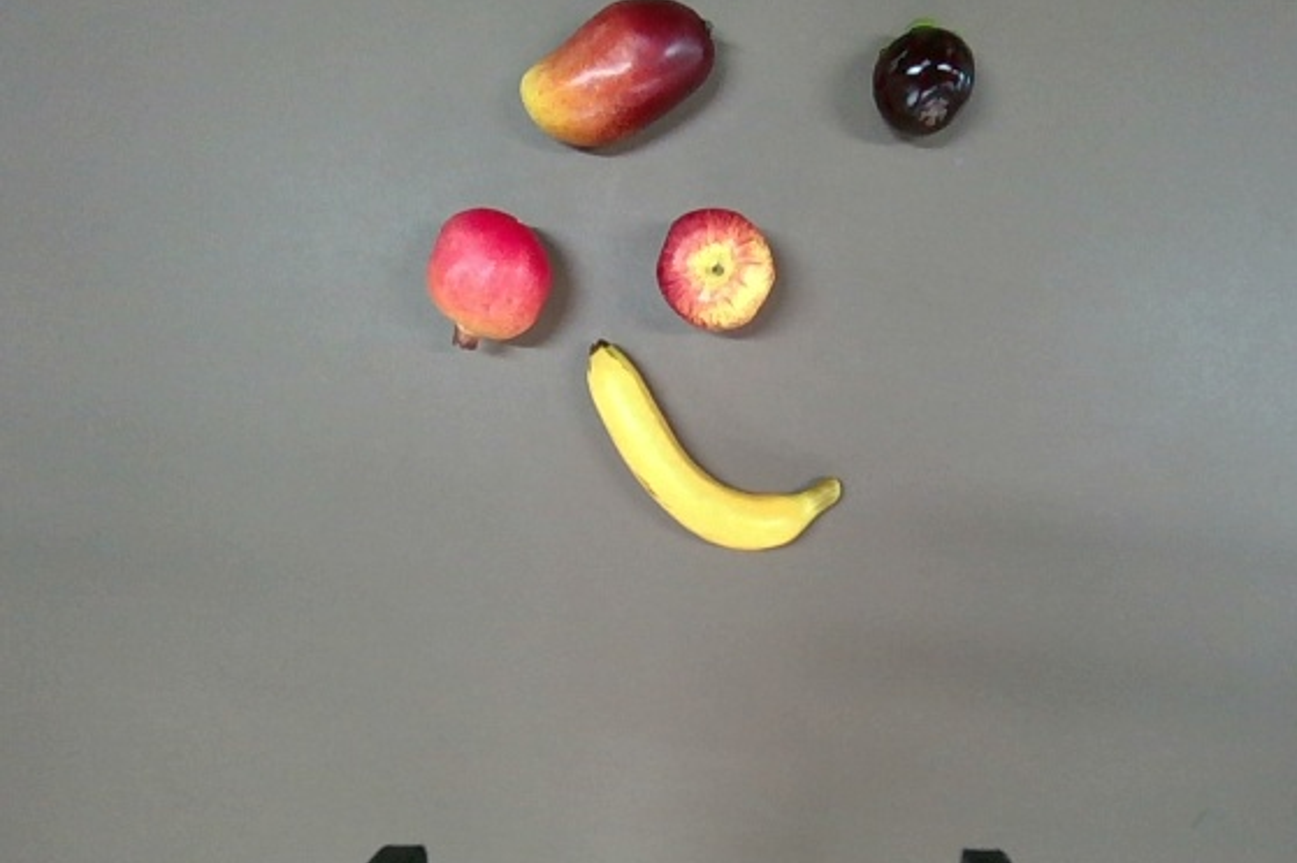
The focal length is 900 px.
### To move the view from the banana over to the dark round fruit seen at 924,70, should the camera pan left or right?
right

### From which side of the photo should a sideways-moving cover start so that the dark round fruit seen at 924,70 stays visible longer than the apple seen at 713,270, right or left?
left

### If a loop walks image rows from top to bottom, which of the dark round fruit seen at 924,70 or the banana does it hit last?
the banana

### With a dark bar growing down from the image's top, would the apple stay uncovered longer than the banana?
no

